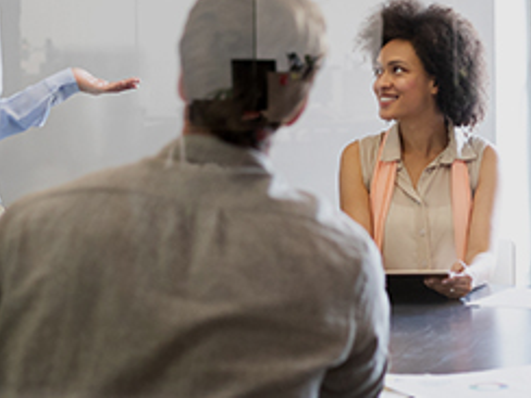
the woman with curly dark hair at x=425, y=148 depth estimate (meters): 3.61
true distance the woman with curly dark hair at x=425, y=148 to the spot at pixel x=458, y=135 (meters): 0.12
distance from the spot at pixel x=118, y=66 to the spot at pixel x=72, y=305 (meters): 0.77
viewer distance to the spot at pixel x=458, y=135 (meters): 3.70
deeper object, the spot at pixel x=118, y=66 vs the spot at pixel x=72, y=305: spot at pixel x=118, y=66
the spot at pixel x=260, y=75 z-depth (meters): 2.65
